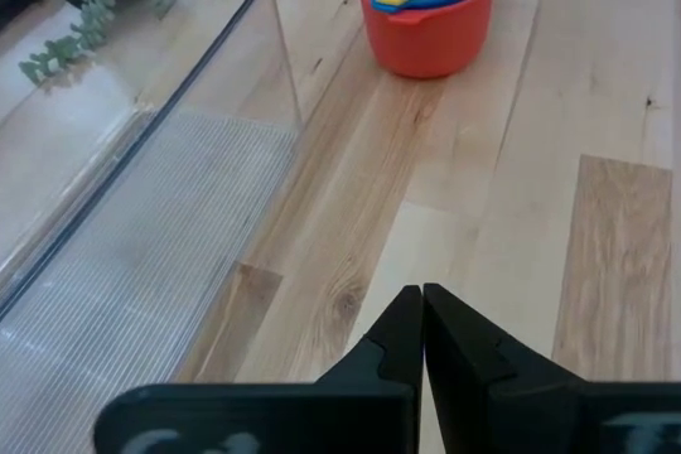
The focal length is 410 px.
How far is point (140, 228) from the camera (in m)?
0.229
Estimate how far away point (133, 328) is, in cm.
19.9
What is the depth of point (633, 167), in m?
0.216
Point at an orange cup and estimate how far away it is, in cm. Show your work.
Pixel: (426, 42)
Opposite edges: (370, 39), (484, 39)
Size in pixels = 484 − 370 = 114 px
Physical size ≈ 7.0 cm
Distance = focal length × physical size ÷ size in pixels = 410 × 7.0 ÷ 114 = 25.2 cm
